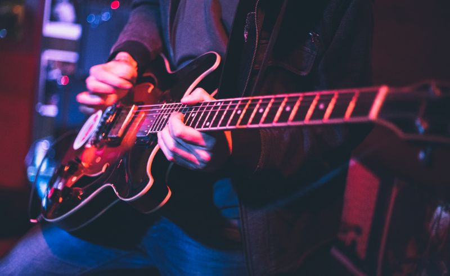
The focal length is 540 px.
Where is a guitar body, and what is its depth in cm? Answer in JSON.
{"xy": [122, 152], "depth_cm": 101.9}
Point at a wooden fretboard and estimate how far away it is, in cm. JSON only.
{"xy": [268, 111], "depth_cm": 76.8}
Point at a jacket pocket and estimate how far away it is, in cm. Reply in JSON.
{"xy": [297, 56], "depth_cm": 98.6}
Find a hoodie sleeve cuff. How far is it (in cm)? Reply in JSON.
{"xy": [134, 53], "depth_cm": 119.6}
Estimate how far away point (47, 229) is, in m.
1.120
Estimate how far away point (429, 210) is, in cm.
124.0
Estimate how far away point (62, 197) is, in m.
1.066
